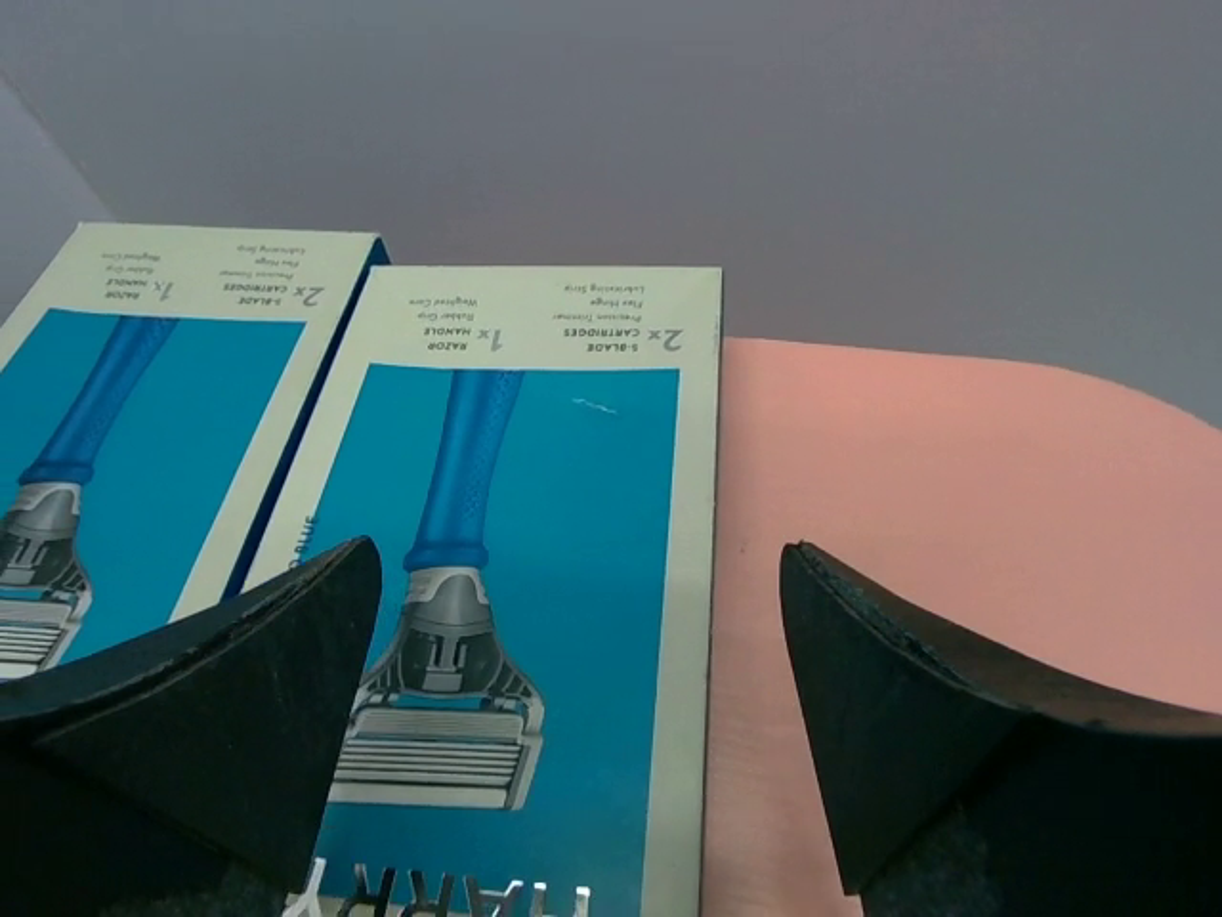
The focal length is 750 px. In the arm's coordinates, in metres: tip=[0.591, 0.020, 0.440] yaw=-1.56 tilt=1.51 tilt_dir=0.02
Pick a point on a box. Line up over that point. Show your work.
Box: pixel (167, 352)
Going straight down, the gripper lands at: (591, 597)
Gap right in the picture ≈ -0.126 m
Gap up in the picture ≈ 0.079 m
Picture right, in the arm's axes = (cos(yaw), sin(yaw)) = (cos(-1.56), sin(-1.56)) = (0.011, -1.000)
Picture up, in the arm's axes = (-sin(yaw), cos(yaw)) = (1.000, 0.011)
Move = gap right * picture right + gap up * picture up = -0.126 * (0.011, -1.000) + 0.079 * (1.000, 0.011) = (0.078, 0.127) m
New position = tip + move = (0.591, 0.020) + (0.078, 0.127) = (0.669, 0.147) m
Length of the move = sqrt(0.078^2 + 0.127^2) = 0.149 m
Lined up already (within 0.02 m)? 0.149 >= 0.02, so no
